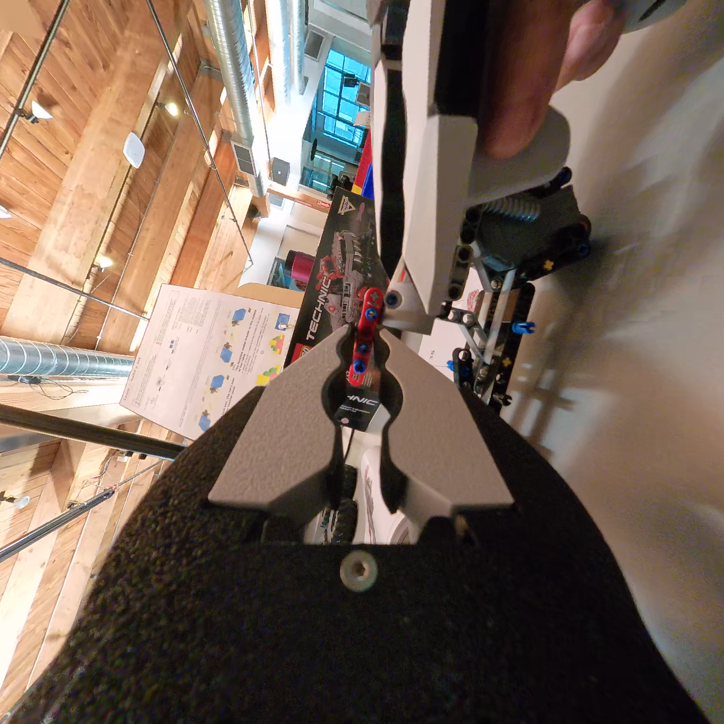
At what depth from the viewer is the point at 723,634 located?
0.236ft

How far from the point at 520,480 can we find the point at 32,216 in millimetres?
4103

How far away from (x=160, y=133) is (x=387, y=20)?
17.642ft

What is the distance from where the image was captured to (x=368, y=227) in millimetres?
422

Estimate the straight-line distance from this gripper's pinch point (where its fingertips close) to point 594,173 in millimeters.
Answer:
142

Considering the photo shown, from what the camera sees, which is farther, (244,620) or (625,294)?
(625,294)

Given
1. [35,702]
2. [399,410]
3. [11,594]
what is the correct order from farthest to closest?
[11,594]
[399,410]
[35,702]

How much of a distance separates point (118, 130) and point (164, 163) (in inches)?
53.28

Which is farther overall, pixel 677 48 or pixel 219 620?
pixel 677 48

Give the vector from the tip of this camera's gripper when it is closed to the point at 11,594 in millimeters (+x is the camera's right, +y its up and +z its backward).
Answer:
(-4101, -2737, -3405)

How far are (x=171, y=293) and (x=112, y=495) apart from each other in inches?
227.62

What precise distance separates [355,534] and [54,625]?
711.8 centimetres

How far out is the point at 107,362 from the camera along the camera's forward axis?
2.965 meters

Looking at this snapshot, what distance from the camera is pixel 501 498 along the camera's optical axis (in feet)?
0.214

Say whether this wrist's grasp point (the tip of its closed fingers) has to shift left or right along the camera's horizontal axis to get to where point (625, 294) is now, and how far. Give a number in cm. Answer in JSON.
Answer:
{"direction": "right", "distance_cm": 10.3}

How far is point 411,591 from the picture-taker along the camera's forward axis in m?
0.047

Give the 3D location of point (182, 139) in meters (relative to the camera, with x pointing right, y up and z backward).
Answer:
(-2.505, 3.104, -4.234)

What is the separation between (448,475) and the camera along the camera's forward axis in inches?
2.75

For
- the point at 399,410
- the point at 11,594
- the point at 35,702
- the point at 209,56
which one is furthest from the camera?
the point at 209,56

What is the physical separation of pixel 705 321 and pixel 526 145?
0.257 ft

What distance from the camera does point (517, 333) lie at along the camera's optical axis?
0.138 meters

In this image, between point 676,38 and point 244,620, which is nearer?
point 244,620

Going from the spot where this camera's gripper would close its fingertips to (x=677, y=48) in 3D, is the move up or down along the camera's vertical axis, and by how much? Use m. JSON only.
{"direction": "up", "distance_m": 0.117}

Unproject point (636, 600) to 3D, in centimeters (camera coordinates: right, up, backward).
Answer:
(8.1, -7.0, -8.9)

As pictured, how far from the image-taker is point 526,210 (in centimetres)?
12.4

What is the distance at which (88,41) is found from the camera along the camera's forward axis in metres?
2.681

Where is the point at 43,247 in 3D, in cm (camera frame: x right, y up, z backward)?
(-288.3, 103.6, -275.0)
